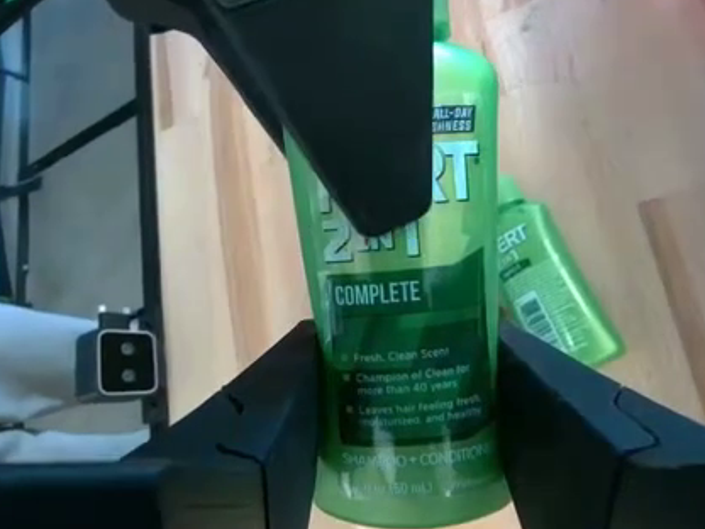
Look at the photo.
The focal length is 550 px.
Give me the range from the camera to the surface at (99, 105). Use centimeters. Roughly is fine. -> It's 203 cm away.
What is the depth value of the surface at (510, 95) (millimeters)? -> It's 295 mm away.
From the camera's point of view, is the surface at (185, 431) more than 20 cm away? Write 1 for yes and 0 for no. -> 0
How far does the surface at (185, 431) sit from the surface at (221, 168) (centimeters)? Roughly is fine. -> Approximately 36 cm.
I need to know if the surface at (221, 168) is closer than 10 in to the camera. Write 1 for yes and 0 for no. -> 0
